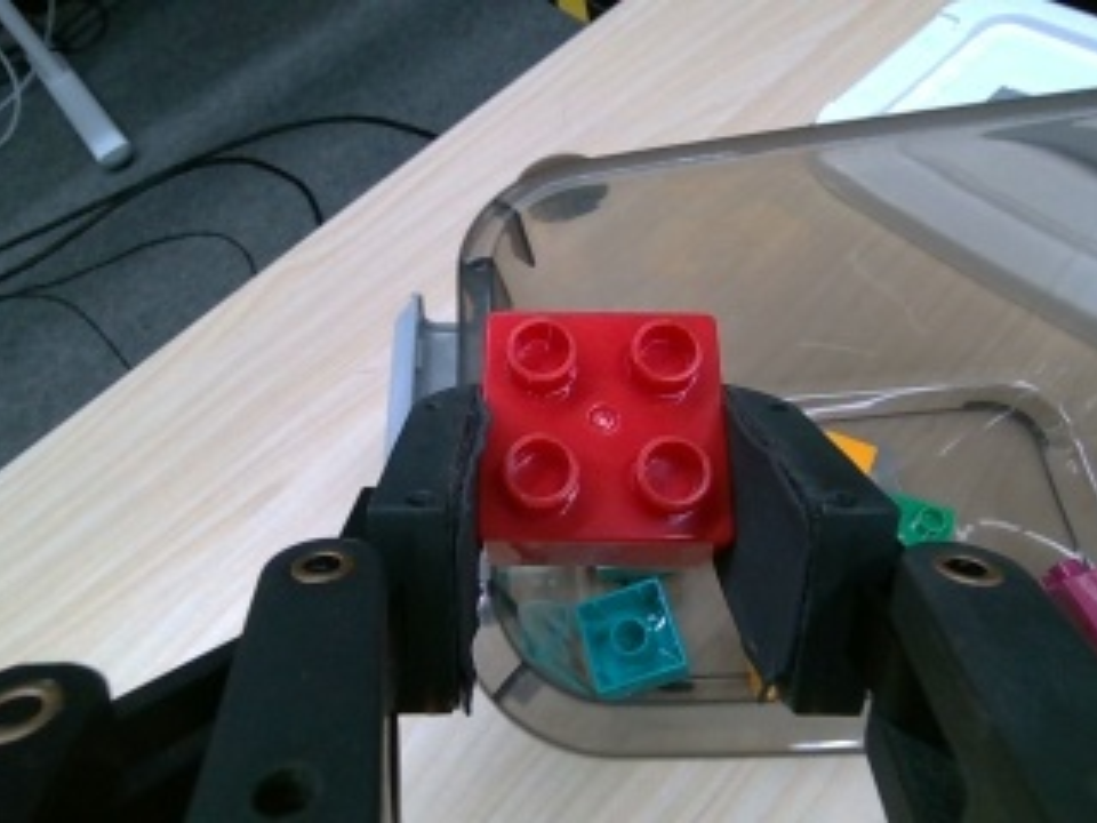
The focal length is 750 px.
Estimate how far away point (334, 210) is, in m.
1.312
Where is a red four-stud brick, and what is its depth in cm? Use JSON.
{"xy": [601, 426], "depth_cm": 9.9}
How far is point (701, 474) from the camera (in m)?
0.095
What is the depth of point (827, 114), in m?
0.384
